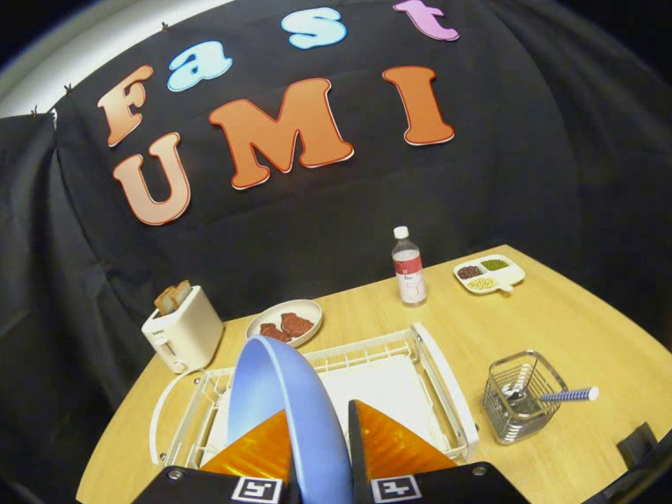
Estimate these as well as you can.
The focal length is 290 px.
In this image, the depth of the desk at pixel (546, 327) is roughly 15.7 in.
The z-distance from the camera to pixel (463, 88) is 25.6 in.
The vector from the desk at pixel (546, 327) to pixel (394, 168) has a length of 22.9 in.
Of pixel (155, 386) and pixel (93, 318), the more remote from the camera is pixel (93, 318).
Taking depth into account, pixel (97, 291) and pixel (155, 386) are 22.3 in apart.
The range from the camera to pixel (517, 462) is 7.5 in.
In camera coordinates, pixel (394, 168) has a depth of 29.6 in.
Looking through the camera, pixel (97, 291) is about 30.9 in away.
